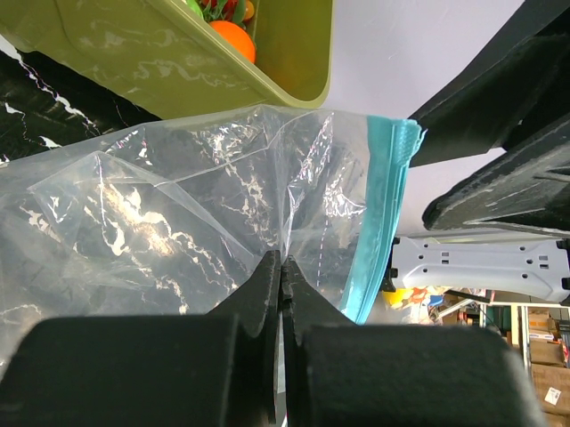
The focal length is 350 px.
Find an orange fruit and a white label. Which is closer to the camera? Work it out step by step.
Orange fruit: pixel (232, 33), depth ≈ 35.6 cm
White label: pixel (553, 395), depth ≈ 323.6 cm
Depths: 35.6 < 323.6
Closer: orange fruit
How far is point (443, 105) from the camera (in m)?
0.12
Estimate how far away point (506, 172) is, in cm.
10.4
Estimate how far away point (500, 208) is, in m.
0.12
